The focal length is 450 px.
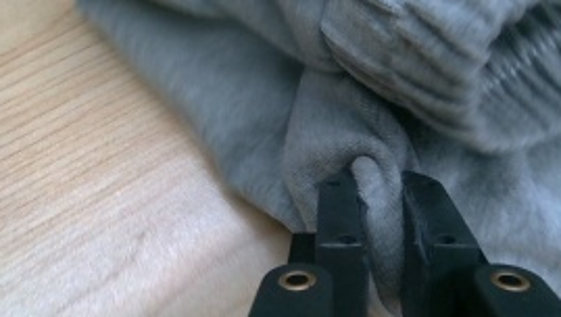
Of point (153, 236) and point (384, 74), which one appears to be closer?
point (384, 74)

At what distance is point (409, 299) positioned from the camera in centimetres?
8.0

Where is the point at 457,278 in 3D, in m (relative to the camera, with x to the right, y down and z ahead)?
(0.029, 0.020, 0.071)

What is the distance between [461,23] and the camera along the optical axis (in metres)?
0.08

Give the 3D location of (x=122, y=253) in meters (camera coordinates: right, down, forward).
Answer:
(-0.043, 0.026, 0.127)

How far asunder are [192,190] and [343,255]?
0.232 ft

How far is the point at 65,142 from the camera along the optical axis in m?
0.14

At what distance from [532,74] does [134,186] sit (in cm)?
10.9

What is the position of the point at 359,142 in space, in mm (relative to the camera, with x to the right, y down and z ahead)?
(18, -4, 102)

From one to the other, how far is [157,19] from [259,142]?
0.180 ft

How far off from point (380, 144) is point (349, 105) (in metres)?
0.01

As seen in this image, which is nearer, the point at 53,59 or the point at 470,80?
the point at 470,80

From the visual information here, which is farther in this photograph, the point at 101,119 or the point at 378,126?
the point at 101,119

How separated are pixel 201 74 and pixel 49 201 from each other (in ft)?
0.18

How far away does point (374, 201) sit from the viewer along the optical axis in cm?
9.4

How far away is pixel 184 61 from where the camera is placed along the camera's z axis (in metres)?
0.14

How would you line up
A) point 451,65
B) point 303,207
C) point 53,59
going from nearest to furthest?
point 451,65 < point 303,207 < point 53,59

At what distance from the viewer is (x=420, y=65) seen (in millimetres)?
91

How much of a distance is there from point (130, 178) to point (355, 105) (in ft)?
0.23

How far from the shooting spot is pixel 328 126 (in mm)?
109

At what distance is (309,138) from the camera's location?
109 mm

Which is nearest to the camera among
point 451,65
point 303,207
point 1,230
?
point 451,65

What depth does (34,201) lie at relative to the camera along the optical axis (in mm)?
133
